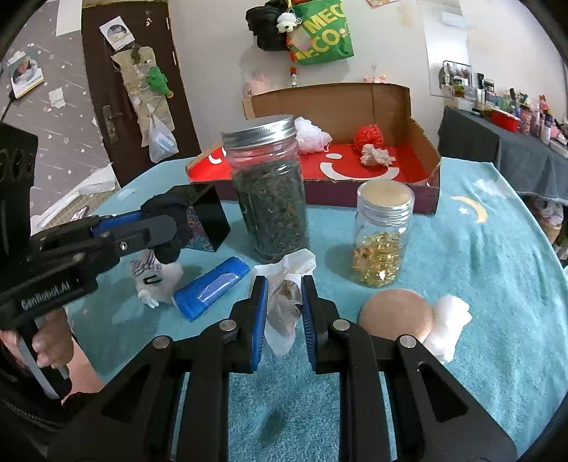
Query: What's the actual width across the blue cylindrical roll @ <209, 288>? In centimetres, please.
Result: 2.5
